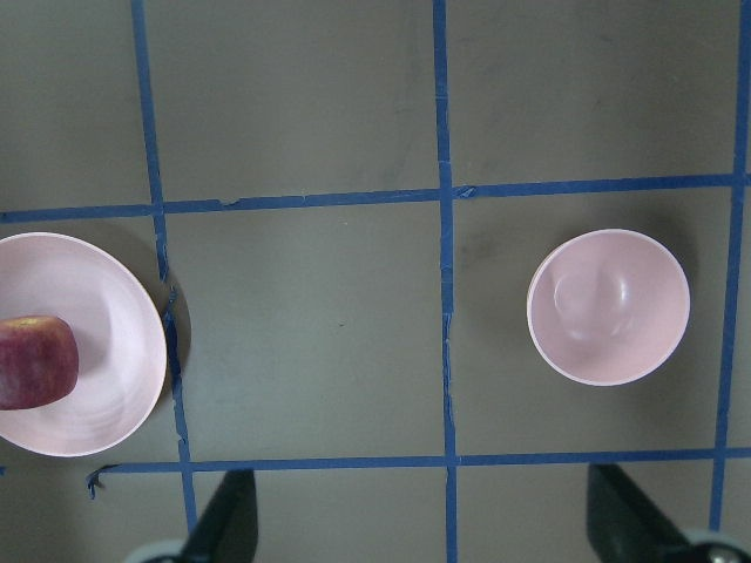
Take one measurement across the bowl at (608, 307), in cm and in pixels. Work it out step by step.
True size ≈ 11.8 cm
Opposite edges: (609, 229), (609, 385)
Apparent size = 385 − 229 = 156 px
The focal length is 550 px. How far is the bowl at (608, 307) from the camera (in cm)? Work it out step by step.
Distance from the camera = focal length × true size ÷ apparent size = 550 × 11.8 ÷ 156 = 41.6 cm
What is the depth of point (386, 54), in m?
0.425
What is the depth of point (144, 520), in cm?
50.6
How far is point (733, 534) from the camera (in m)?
0.485
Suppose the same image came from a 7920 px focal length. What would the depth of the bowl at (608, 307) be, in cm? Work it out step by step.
Distance from the camera = focal length × true size ÷ apparent size = 7920 × 11.8 ÷ 156 = 599.1 cm
